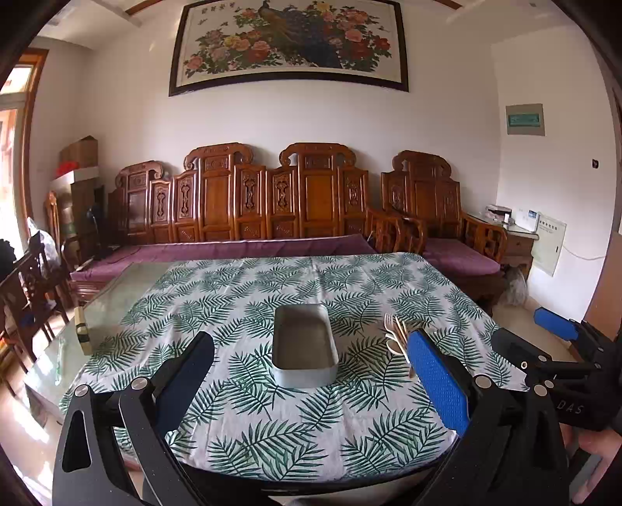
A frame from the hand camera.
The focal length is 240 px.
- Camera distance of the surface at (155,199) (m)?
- Around 1.481 m
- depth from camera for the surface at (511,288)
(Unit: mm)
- Around 1389 mm
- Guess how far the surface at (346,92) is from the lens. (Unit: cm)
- Around 136.8 cm
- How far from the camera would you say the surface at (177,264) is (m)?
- Around 0.908 m
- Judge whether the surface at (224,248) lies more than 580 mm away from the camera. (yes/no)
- Yes
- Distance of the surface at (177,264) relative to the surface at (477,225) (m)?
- Around 1.854 m
